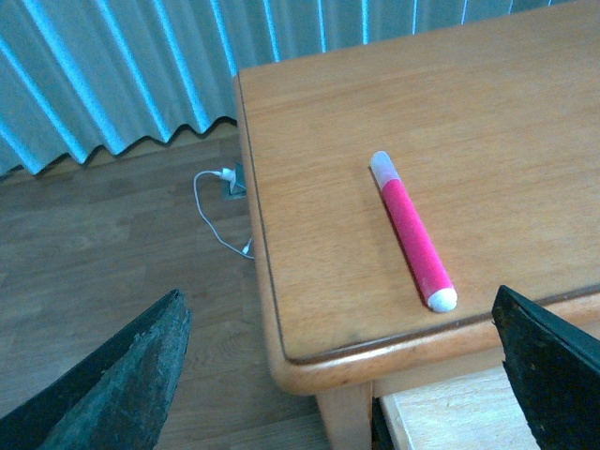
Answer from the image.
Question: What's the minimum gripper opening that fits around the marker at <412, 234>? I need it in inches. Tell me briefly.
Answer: Maybe 0.7 inches.

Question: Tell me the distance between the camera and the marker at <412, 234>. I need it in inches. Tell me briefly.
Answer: Somewhere near 8.7 inches.

